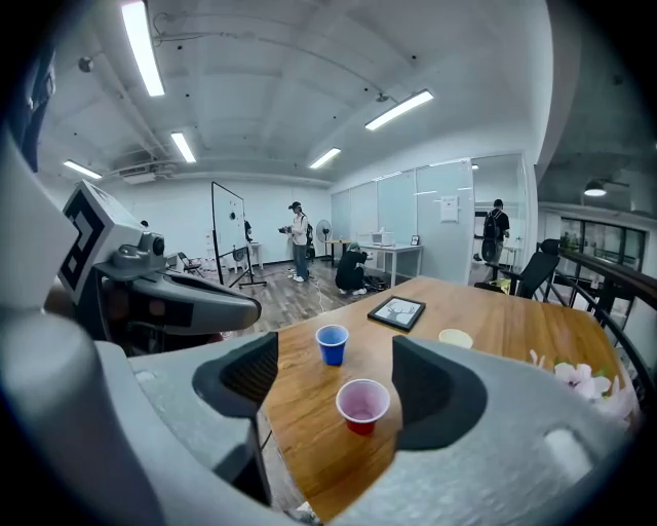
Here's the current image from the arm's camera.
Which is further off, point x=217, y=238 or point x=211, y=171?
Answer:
point x=211, y=171
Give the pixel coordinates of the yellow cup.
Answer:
x=454, y=336
